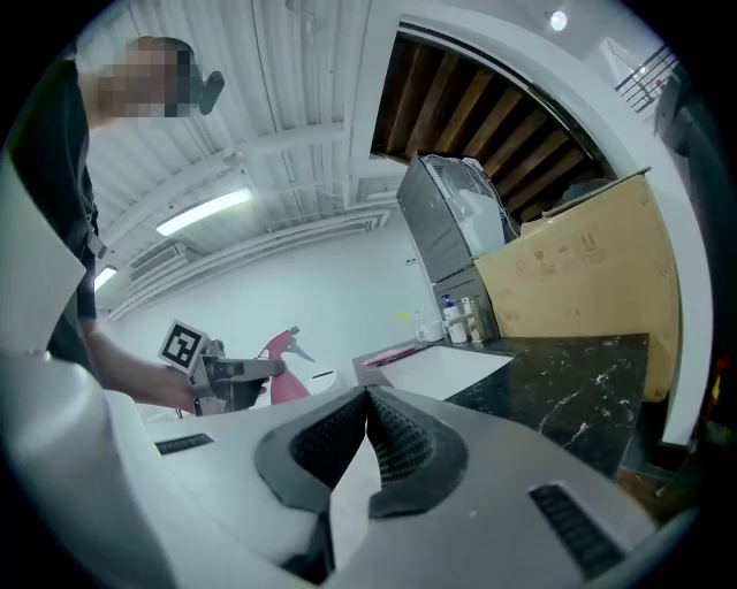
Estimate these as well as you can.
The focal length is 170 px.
**Question:** For the spot at (411, 262) and the bottle at pixel (281, 376), how much farther from the camera is the first? [feet] Answer in a sentence.
**Answer:** The front-to-back separation from the bottle at pixel (281, 376) back to the spot at (411, 262) is 8.8 ft.

**Question:** Along the viewing direction, how far away is the spot at (235, 333)? [feet] Answer in a sentence.
**Answer:** From the lens, the spot at (235, 333) is about 7.6 ft away.

**Question:** Roughly how far is the bottle at pixel (281, 376) from the spot at (440, 191) in the actual scene? [feet] Answer in a sentence.
**Answer:** The vector from the bottle at pixel (281, 376) to the spot at (440, 191) has a length of 3.8 ft.

**Question:** From the camera, how far is the spot at (363, 268)? [feet] Answer in a sentence.
**Answer:** From the lens, the spot at (363, 268) is about 9.1 ft away.

**Question:** depth from camera for the spot at (357, 231)
[feet] Answer in a sentence.
**Answer:** Looking through the camera, the spot at (357, 231) is about 9.4 ft away.

**Question:** the depth at the spot at (451, 335)? [feet] Answer in a sentence.
**Answer:** The camera is separated from the spot at (451, 335) by 2.2 ft.

**Question:** The spot at (236, 316) vs the spot at (440, 191): is the first one nearer the camera?
**Answer:** No

**Question:** Give the 3D distance separating the spot at (451, 335) and the spot at (411, 262). [feet] Answer in a sentence.
**Answer:** Measured point to point, the spot at (451, 335) and the spot at (411, 262) are 8.0 ft apart.

